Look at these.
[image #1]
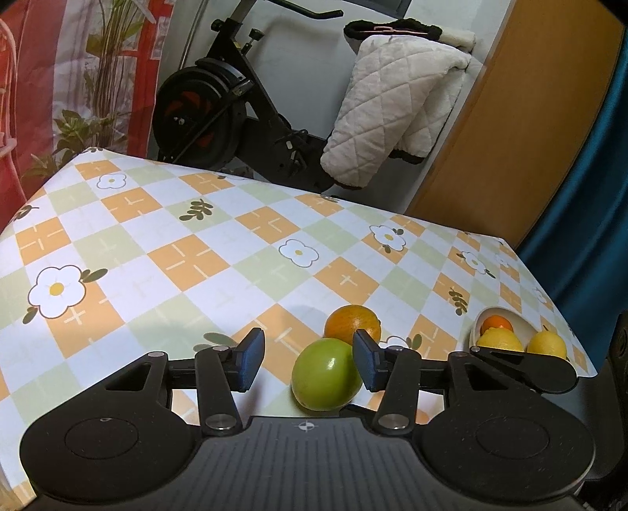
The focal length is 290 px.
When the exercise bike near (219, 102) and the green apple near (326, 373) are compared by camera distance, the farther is the exercise bike.
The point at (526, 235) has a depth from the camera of 0.627 m.
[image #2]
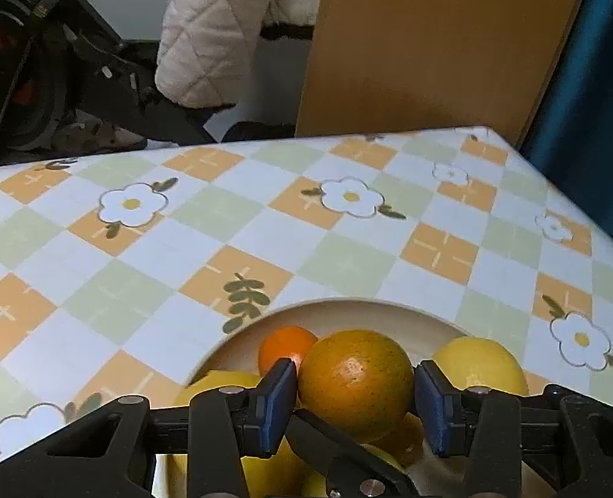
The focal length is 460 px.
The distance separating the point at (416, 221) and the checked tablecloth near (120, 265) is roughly 0.238 m.
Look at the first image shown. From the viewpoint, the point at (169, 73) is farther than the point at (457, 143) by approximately 0.499 m.
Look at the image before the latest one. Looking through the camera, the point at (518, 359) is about 0.160 m away.
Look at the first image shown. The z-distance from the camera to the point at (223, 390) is 0.074 m.
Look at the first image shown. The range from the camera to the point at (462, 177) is 0.607 m.
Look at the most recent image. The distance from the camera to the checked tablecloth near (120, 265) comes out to 0.292 m.
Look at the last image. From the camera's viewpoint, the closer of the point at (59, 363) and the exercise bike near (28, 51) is the point at (59, 363).
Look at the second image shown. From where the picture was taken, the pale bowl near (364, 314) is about 0.262 m away.
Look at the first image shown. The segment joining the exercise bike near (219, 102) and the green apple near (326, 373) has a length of 1.073 m.
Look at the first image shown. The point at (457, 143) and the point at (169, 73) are 1.296 m apart.
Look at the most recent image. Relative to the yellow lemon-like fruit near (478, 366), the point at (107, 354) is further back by 0.041 m.
